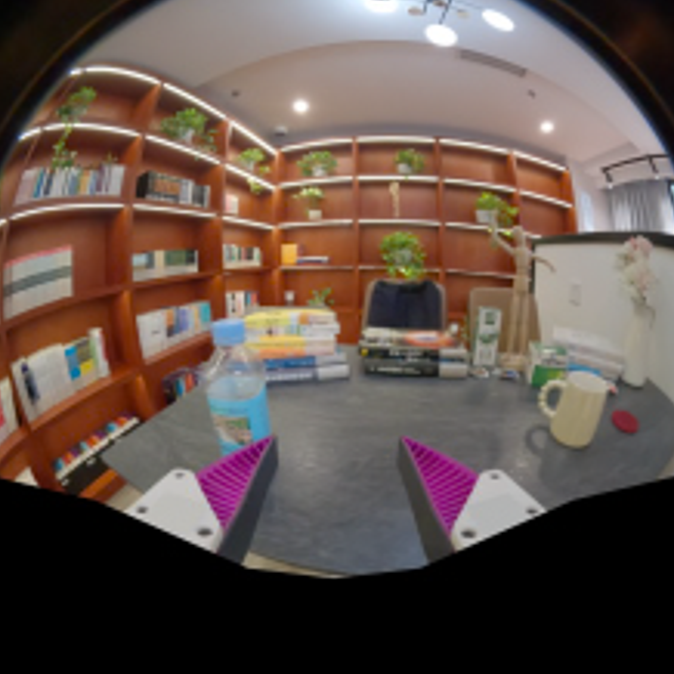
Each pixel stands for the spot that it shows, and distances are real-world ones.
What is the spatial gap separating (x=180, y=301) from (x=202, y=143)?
1.200 meters

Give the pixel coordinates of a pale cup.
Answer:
(576, 409)

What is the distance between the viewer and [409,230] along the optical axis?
7.743 ft

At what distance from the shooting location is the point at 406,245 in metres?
2.237

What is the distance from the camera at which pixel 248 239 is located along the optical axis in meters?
2.513

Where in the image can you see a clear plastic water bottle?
[239, 384]

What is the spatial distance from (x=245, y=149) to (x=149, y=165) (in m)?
1.223

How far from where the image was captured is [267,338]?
0.512 m

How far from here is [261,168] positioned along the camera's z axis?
7.019 ft

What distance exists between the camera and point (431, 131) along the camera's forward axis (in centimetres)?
191.7

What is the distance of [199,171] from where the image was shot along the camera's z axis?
1649 mm

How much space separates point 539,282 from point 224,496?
1555 mm

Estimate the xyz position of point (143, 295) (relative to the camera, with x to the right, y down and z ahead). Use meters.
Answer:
(-1.286, -0.272, 1.442)

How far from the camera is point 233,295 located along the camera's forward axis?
7.527 feet

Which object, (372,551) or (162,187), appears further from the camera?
(162,187)

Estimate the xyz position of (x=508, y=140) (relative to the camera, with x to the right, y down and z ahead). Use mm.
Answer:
(1749, -1977, 1701)

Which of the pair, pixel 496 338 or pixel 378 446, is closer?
pixel 378 446

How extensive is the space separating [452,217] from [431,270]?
0.580m

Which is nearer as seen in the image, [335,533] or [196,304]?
[335,533]

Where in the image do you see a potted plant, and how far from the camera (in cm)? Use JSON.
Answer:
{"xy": [403, 261], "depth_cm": 226.4}
